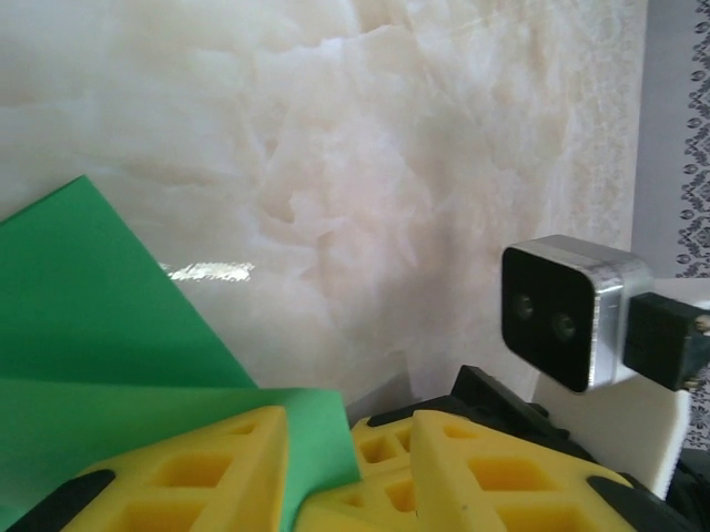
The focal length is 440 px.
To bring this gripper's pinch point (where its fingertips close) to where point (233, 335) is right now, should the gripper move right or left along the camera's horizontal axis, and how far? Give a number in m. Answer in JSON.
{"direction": "left", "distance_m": 0.033}

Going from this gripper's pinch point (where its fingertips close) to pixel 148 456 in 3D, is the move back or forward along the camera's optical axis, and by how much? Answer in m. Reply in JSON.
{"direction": "back", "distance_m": 0.025}

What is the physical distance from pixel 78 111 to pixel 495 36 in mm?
207

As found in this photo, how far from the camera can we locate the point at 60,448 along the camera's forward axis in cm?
8.3

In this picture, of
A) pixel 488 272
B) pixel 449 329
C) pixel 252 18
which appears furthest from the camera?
pixel 488 272

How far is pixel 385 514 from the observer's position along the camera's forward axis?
0.103m

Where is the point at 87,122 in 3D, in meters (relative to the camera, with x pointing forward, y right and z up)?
(0.091, -0.055, 0.031)

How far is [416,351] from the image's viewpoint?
0.189m

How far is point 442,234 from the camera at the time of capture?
0.198 metres

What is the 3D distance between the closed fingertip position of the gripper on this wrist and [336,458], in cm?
2.2

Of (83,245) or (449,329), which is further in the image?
(449,329)

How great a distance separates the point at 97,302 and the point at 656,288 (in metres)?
0.137

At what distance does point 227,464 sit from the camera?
0.069 metres

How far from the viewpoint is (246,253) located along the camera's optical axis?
0.122m

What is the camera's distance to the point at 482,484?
7.1cm

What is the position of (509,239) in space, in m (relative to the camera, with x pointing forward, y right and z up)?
(0.253, 0.094, 0.017)

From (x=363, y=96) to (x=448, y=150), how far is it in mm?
61

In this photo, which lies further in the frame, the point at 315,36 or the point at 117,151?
the point at 315,36

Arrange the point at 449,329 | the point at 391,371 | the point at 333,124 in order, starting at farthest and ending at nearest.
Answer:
the point at 449,329 → the point at 391,371 → the point at 333,124

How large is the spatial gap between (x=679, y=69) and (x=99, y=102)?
72.2 cm

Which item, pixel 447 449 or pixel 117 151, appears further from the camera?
pixel 117 151

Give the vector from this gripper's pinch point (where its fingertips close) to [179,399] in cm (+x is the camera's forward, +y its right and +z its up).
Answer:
(-0.3, -3.6, 0.7)

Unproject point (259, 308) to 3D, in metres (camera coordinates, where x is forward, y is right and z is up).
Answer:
(0.127, -0.026, -0.011)

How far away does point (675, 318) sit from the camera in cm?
10.4

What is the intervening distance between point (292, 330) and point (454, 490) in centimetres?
8.3

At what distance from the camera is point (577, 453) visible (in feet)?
0.423

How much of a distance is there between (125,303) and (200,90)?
5.5 cm
